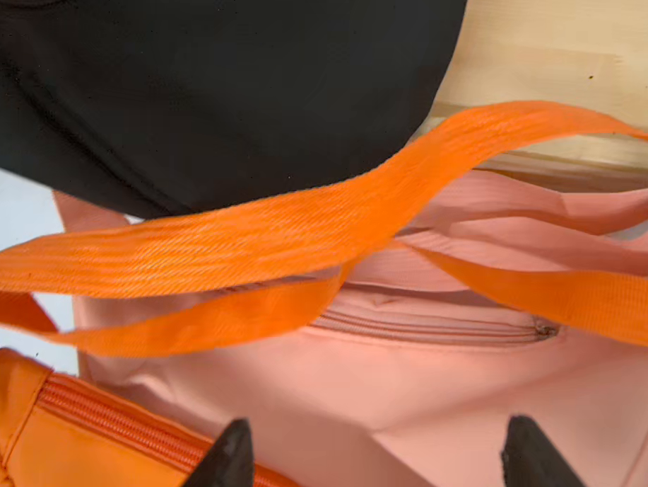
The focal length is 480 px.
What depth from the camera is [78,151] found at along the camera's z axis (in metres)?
0.149

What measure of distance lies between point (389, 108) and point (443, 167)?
0.120 m

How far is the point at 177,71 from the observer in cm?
18.1

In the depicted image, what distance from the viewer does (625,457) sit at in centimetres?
18.4

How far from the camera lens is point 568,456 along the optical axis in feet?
0.629

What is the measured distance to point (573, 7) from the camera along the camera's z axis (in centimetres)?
32.5

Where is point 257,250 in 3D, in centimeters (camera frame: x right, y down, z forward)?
(-1.9, 0.1, 14.7)

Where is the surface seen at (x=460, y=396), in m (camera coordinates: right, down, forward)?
(0.069, 0.070, 0.242)

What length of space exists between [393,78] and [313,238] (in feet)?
0.420

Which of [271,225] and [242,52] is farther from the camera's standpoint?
[242,52]

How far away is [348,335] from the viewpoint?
0.875 ft

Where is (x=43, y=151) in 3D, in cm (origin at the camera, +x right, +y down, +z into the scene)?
(-7.7, -2.5, 14.0)

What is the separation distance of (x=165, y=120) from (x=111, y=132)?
0.022 meters

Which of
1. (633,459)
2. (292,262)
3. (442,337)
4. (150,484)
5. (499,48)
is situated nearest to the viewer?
(292,262)

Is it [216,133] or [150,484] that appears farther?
[150,484]

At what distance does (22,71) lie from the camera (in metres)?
0.136

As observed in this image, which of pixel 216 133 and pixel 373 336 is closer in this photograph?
pixel 216 133

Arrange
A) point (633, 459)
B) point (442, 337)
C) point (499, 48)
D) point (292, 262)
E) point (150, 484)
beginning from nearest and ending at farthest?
point (292, 262), point (633, 459), point (150, 484), point (442, 337), point (499, 48)

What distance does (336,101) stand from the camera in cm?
22.4

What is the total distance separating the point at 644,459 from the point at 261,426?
17.0 cm

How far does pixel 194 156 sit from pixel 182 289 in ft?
0.161

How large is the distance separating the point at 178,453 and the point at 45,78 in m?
0.146

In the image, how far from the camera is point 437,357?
252mm
